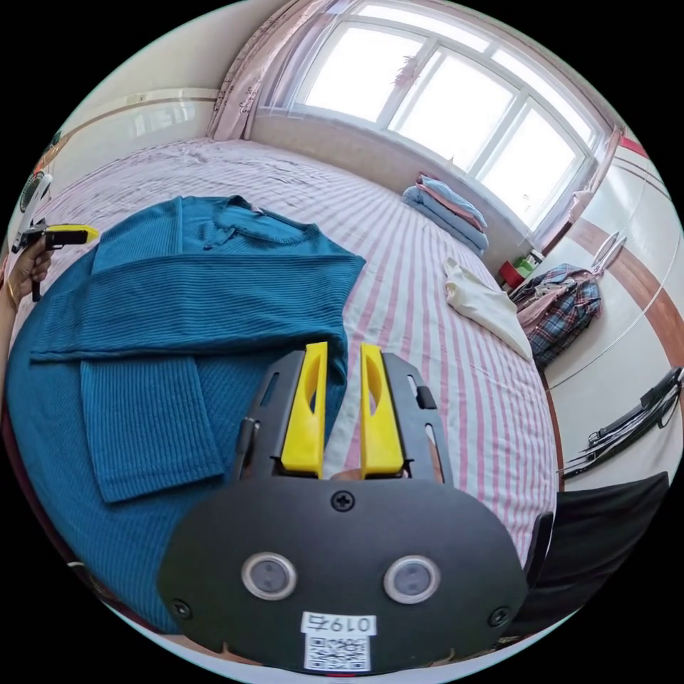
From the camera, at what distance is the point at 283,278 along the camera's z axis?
1.065 feet

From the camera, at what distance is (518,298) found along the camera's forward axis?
4.229 feet

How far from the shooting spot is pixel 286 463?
0.194 feet

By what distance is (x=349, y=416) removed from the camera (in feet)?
0.78

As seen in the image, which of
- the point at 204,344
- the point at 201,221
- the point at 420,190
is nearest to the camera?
the point at 204,344

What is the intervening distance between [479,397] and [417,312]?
0.22 metres

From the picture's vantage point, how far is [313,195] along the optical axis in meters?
0.65

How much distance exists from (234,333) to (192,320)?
0.211 feet

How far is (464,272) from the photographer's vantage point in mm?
649

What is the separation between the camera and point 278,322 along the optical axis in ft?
0.86

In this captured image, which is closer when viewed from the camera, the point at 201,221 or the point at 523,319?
the point at 201,221

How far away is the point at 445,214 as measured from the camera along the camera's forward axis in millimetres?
1137

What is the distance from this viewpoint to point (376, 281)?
426 mm

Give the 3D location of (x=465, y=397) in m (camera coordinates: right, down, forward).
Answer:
(0.217, 0.087, 0.319)

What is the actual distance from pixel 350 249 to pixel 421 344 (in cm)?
29.9

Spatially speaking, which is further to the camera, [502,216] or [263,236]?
[502,216]

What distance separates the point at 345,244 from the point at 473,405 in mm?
473

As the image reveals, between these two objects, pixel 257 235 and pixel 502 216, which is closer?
pixel 257 235

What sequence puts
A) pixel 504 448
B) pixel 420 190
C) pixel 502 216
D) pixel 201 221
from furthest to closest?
pixel 502 216 → pixel 420 190 → pixel 201 221 → pixel 504 448

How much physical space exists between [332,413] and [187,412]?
16.2 centimetres

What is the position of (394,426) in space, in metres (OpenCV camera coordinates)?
(0.019, 0.029, 0.071)

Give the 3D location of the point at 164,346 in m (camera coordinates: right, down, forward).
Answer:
(-0.217, -0.003, 0.183)

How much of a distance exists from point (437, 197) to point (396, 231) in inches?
33.12
